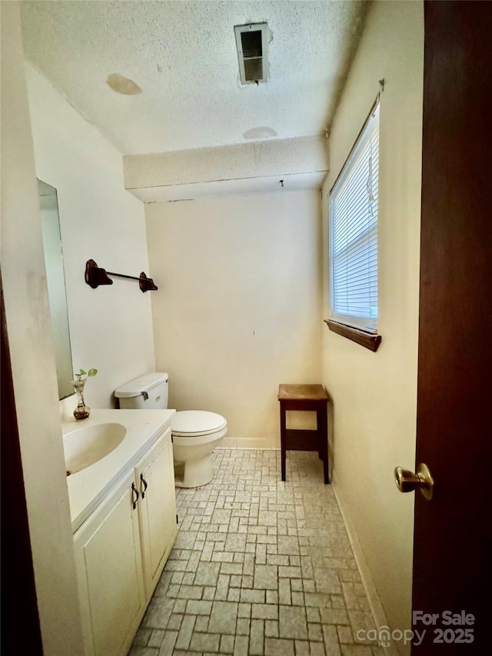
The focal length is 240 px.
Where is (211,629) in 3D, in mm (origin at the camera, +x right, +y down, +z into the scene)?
(-142, 1249, 1000)

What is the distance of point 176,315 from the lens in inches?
89.7

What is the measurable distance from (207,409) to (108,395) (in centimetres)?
95

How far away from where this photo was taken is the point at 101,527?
0.77 meters

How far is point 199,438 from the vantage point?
5.52ft

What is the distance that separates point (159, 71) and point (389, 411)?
1.89m

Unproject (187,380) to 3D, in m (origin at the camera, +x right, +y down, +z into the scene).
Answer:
(-0.57, 0.50, 2.32)

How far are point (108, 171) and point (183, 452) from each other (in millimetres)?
2059

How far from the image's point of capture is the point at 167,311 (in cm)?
228

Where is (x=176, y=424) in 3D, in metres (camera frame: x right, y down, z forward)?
(-0.52, 0.71, 1.79)

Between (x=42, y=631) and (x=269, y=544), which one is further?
(x=269, y=544)

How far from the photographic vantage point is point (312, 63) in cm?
119

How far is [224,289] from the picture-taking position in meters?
2.21

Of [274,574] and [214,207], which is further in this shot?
[214,207]

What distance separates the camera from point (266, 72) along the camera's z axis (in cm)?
121

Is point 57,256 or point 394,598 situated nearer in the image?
point 394,598

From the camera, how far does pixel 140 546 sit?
3.21ft

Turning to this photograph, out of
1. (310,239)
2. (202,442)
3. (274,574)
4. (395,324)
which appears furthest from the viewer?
(310,239)

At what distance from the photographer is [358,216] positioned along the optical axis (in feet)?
4.14

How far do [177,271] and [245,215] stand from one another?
79 centimetres

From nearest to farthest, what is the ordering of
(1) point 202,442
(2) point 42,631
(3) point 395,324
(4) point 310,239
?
(2) point 42,631 → (3) point 395,324 → (1) point 202,442 → (4) point 310,239

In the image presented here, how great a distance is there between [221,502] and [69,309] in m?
1.57

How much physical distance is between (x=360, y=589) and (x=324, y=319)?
1577 millimetres
